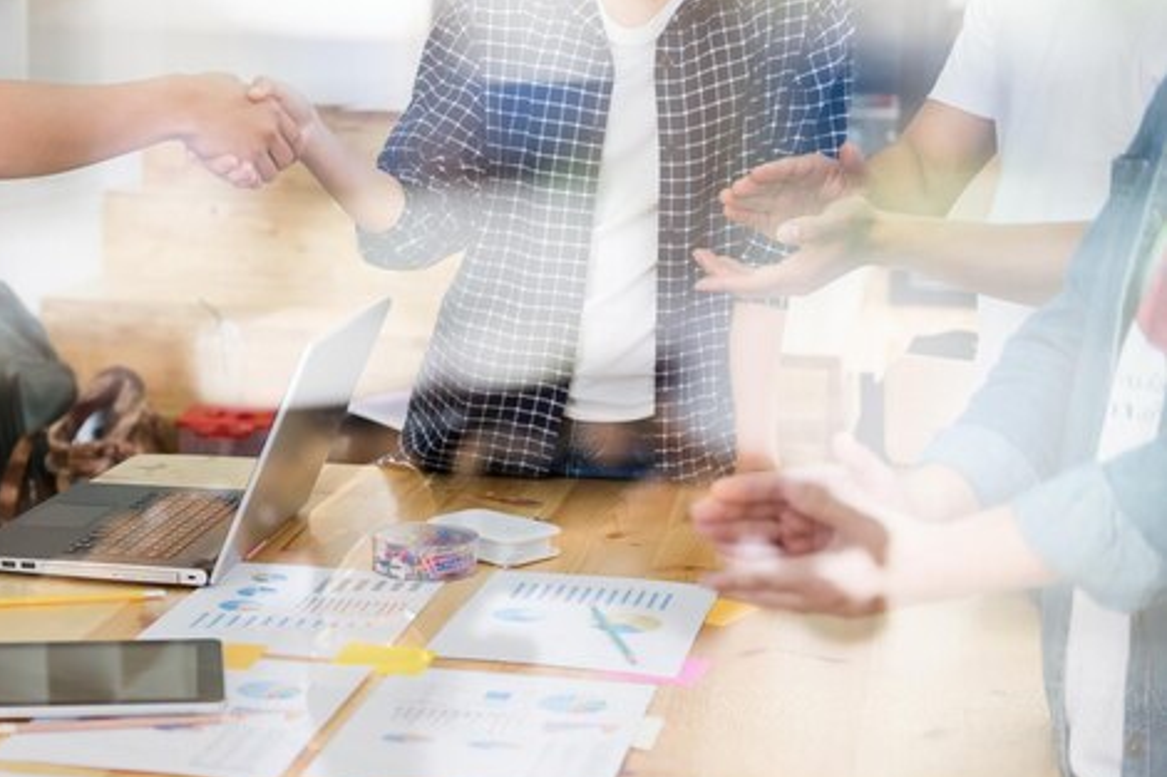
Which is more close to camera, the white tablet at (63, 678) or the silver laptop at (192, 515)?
the white tablet
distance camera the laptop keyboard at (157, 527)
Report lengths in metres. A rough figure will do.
2.25 metres
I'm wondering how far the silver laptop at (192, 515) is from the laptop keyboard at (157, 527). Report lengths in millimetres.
51 millimetres
